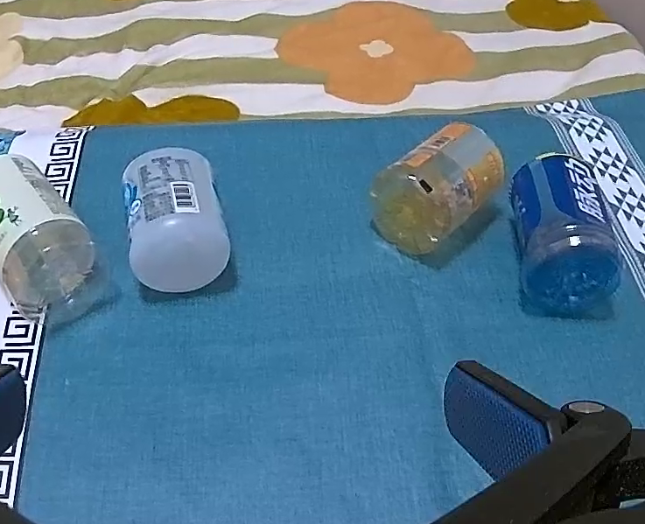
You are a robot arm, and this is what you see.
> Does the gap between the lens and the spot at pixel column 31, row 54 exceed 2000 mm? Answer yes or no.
No
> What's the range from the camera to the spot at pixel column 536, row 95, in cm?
Roughly 84.0 cm.
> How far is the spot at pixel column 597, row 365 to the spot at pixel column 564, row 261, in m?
0.068 m or so.
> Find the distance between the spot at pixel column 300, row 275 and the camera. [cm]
Somewhere near 40.4 cm.
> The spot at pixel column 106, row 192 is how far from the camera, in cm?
Roughly 44.7 cm.
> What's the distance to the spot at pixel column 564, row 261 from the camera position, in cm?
Approximately 36.1 cm.
